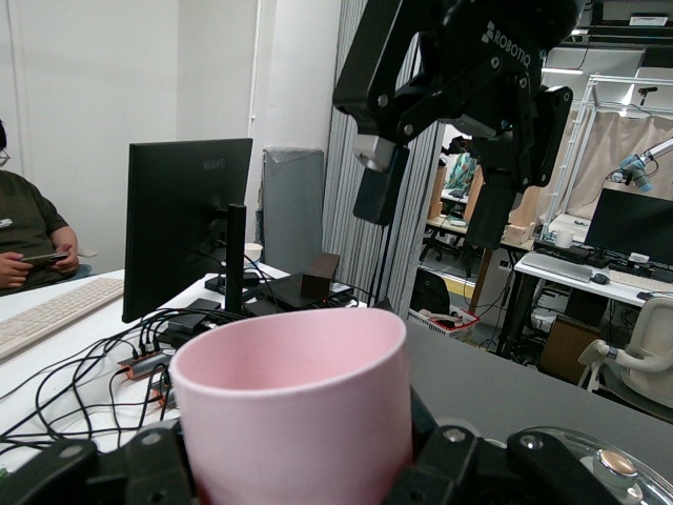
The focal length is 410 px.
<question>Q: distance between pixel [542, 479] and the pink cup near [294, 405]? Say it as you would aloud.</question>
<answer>Six centimetres</answer>
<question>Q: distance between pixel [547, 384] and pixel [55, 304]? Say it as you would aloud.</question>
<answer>One hundred twenty-four centimetres</answer>
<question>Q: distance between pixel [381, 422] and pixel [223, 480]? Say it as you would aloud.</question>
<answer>Four centimetres</answer>
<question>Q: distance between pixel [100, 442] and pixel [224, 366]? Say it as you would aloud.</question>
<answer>Sixty-seven centimetres</answer>
